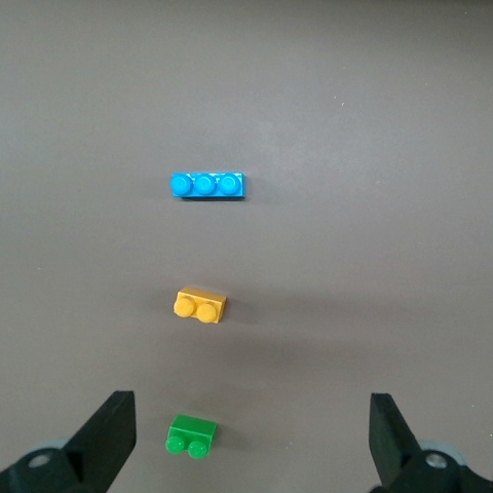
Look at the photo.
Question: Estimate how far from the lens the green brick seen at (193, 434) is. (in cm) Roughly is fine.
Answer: Approximately 56 cm.

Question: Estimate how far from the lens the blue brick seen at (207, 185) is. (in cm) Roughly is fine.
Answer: Approximately 52 cm.

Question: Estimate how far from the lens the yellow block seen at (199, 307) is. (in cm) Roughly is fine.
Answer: Approximately 53 cm.

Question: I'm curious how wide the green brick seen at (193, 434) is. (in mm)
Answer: 63 mm or so.

